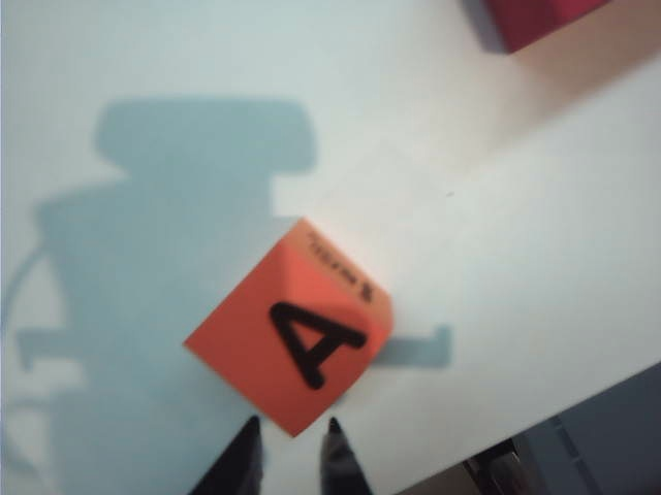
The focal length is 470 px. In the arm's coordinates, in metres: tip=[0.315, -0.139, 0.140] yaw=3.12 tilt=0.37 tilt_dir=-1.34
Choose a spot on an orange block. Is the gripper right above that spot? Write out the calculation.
Orange block: at (302, 327)
Going straight down, the gripper lands at: (329, 336)
Error right in the image ≈ -0.009 m
Error up in the image ≈ 0.003 m
Image right, in the arm's axes = (cos(yaw), sin(yaw)) = (cos(3.12), sin(3.12)) = (-1.000, 0.022)
Image up, in the arm's axes = (-sin(yaw), cos(yaw)) = (-0.022, -1.000)
Move = error right × image right + error up × image up = -0.009 × (-1.000, 0.022) + 0.003 × (-0.022, -1.000) = (0.009, -0.003) m
New position = tip + move = (0.315, -0.139) + (0.009, -0.003) = (0.324, -0.142) m
Length of the move = √(0.009² + (-0.003)²) = 0.009 m
Lined up (within 0.02 m)? 0.009 < 0.02, so yes
